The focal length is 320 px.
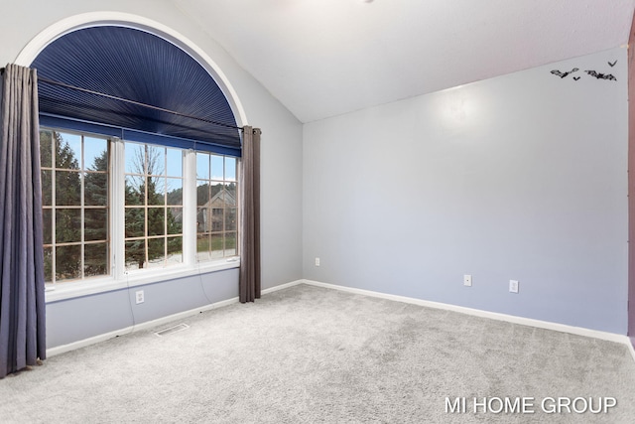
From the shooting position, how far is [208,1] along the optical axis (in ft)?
10.2

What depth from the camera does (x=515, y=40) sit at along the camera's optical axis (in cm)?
274

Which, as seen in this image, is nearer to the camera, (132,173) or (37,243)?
(37,243)

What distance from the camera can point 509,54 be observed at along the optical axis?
289 cm

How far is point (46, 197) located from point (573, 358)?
169 inches

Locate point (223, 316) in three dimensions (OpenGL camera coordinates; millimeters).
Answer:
(-992, -1102, -3361)

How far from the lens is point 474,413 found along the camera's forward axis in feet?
5.74

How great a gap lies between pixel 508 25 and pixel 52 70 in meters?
3.67

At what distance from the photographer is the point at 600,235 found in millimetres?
2703

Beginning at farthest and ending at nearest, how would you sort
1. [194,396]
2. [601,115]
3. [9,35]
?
[601,115] → [9,35] → [194,396]

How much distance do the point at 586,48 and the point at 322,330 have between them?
11.0ft

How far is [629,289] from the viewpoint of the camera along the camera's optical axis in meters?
2.54

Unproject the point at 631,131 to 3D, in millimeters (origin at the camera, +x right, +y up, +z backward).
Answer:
(2404, 615, -2432)

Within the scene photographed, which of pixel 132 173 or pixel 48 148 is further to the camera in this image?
pixel 132 173

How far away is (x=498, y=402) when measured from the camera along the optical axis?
184 centimetres

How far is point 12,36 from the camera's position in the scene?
228 centimetres

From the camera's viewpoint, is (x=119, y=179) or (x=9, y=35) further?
(x=119, y=179)

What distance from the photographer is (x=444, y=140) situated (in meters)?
3.53

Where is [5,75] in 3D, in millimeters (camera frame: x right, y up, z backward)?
(-2158, 940, -2197)

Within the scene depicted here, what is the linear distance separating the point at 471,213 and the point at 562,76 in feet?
4.75

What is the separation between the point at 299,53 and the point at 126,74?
1.72m

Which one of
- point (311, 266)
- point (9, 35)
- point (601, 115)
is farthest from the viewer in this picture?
point (311, 266)

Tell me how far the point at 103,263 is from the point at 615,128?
462 centimetres
